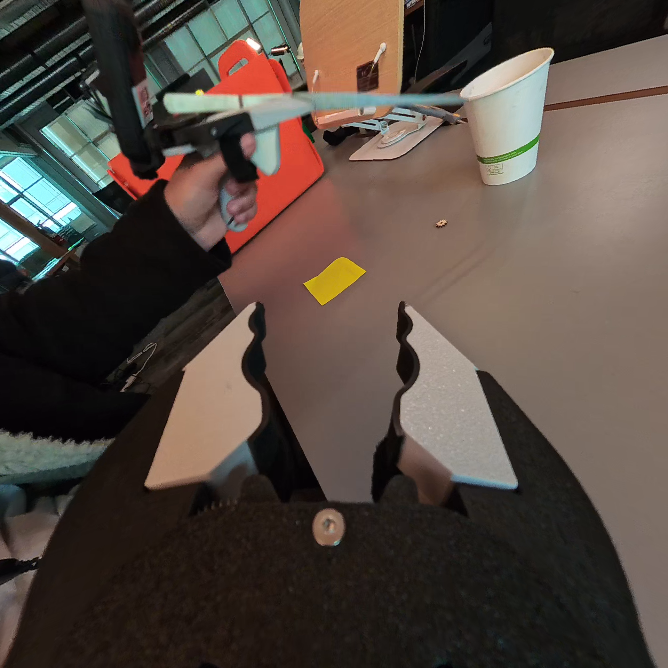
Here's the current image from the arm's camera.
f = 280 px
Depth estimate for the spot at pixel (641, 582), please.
131mm
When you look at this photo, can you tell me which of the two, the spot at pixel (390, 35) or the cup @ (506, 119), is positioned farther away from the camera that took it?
the spot at pixel (390, 35)
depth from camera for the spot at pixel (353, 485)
220mm
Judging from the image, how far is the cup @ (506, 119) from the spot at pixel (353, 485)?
409mm
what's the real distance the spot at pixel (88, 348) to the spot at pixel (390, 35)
635mm
